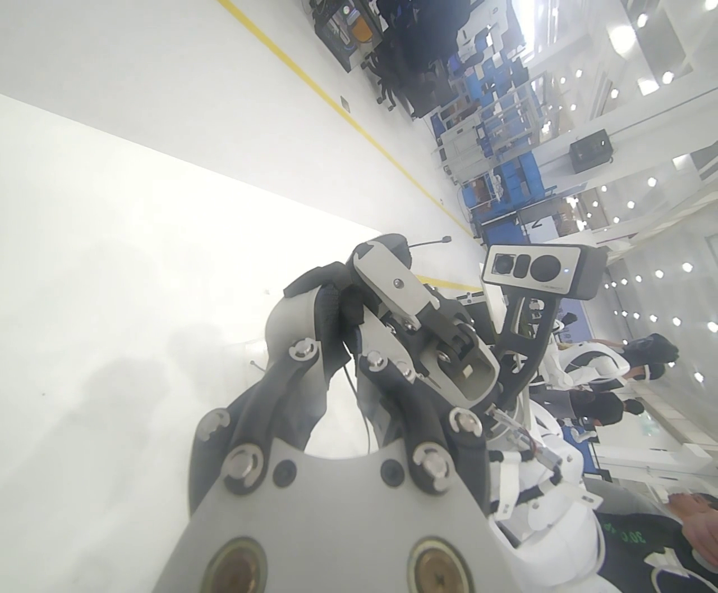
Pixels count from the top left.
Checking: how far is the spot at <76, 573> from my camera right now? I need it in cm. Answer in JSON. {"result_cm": 18.8}
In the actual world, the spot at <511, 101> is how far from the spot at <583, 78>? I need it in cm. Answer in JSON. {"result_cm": 170.3}
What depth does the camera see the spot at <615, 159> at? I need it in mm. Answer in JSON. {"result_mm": 4953}
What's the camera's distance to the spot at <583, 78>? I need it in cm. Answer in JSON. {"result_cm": 501.8}
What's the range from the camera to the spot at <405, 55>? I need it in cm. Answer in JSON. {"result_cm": 291.3}
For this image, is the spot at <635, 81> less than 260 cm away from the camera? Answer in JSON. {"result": false}
